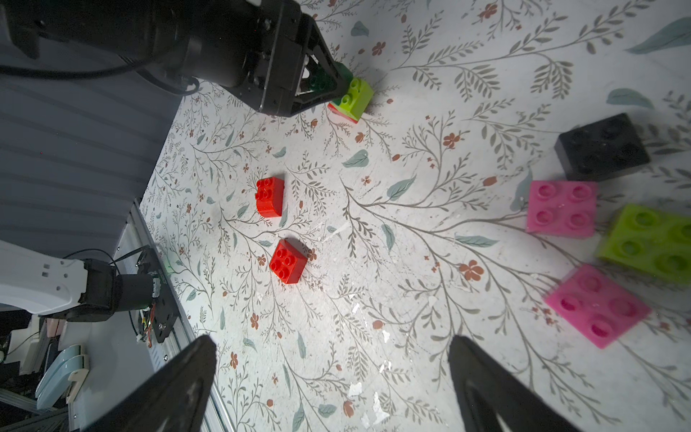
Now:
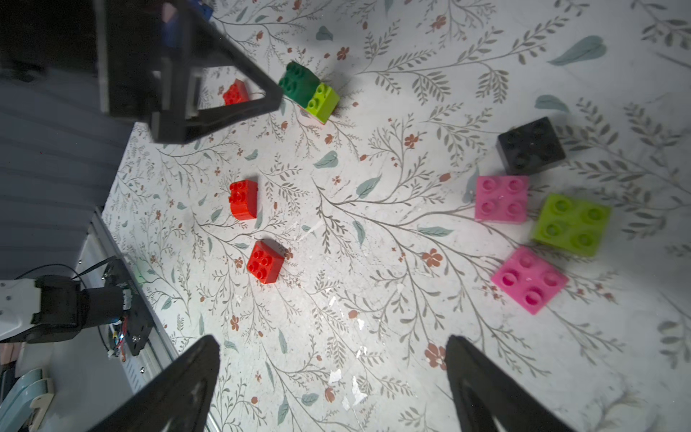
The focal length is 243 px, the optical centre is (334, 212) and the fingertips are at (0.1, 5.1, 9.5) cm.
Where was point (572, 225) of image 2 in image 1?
[658, 244]
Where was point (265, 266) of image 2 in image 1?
[287, 266]
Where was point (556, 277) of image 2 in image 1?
[632, 305]
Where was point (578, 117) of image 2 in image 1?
[666, 114]
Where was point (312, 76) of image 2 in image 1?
[347, 72]
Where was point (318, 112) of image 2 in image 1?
[352, 109]
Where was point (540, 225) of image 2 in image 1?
[613, 242]
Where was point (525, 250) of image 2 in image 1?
[590, 270]
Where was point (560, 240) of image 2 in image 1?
[641, 261]
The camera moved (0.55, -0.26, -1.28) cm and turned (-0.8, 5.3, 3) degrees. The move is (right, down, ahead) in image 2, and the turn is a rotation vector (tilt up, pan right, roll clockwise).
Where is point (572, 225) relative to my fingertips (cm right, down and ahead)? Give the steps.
In image 1: (658, 244)
Lens distortion: small
Without the rotation = (658, 244) rotated by (0.8, -5.3, -3) degrees = (603, 223)
Disparity in x = 603 - 572 = 31 px
Pixels from centre = 603 - 334 = 269 px
Depth = (focal length * move right - pixels from centre * move ahead) / disparity = (243 * 0.55 - 269 * (-1.28)) / 31 = (133.65 - (-344.32)) / 31 = 477.97 / 31 = 15.4 cm
Right of the camera = (x - centre x) * depth / focal length = (572 - 334) * 15.4 / 243 = 15.1 cm
Down from the camera = (y - centre y) * depth / focal length = (225 - 212) * 15.4 / 243 = 0.8 cm
Offset = (right, down, depth) - fingertips = (15.1, 0.8, 15.4) - (0.1, 5.1, 9.5) = (15.0, -4.3, 5.9) cm
Between the fingers? no
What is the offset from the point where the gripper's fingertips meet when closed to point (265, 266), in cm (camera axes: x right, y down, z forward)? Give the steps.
In image 1: (287, 266)
Lens distortion: small
Without the rotation = (287, 266) rotated by (0.8, -5.3, -3) degrees = (266, 267)
Disparity in x = 266 - 265 = 1 px, too small to triangulate
Estimated depth ~ 28.5 cm
Right of the camera ~ -8.2 cm
Down from the camera ~ 6.0 cm
Offset = (right, down, depth) - fingertips = (-8.2, 6.0, 28.5) - (0.1, 5.1, 9.5) = (-8.3, 0.9, 19.0) cm
Between the fingers? no
